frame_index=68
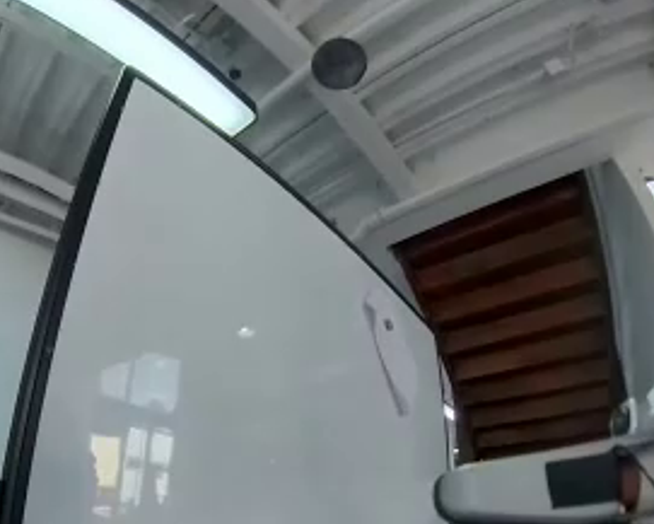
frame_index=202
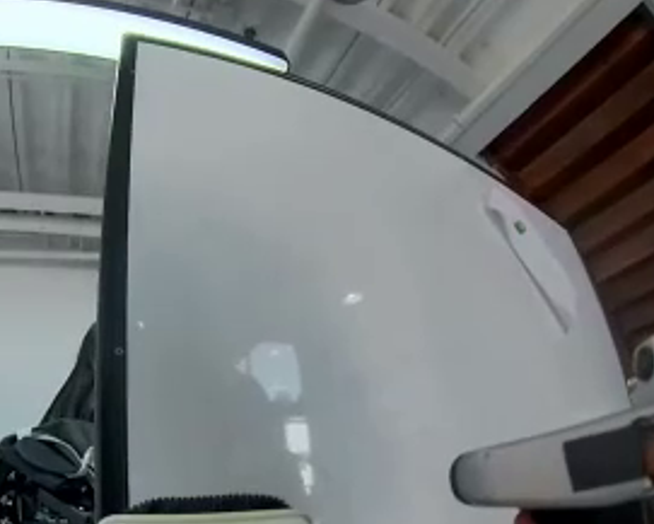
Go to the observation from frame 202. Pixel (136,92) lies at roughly 35.5 centimeters from the camera.
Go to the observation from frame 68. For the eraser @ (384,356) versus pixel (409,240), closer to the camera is the eraser @ (384,356).
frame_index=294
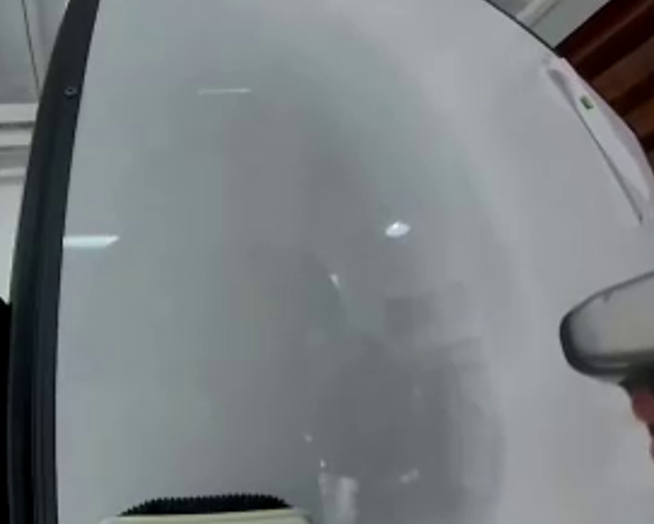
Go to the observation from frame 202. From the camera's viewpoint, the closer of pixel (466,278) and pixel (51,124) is pixel (466,278).
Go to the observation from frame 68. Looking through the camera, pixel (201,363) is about 37.1 centimeters away.
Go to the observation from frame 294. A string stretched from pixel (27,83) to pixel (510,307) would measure 226.8 centimeters.
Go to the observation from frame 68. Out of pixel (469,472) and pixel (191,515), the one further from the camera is pixel (191,515).
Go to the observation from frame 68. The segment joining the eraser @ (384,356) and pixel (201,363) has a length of 55.3 centimeters.
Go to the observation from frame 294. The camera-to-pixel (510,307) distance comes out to 25.8 centimeters.
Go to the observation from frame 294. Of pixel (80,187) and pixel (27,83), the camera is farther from pixel (27,83).
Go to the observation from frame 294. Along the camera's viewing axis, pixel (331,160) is 21.8 centimeters out.
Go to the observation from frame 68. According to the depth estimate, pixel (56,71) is 137.3 centimeters from the camera.
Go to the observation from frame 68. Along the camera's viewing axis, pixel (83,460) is 21.3 centimeters out.
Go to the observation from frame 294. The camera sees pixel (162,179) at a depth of 15.5 centimeters.
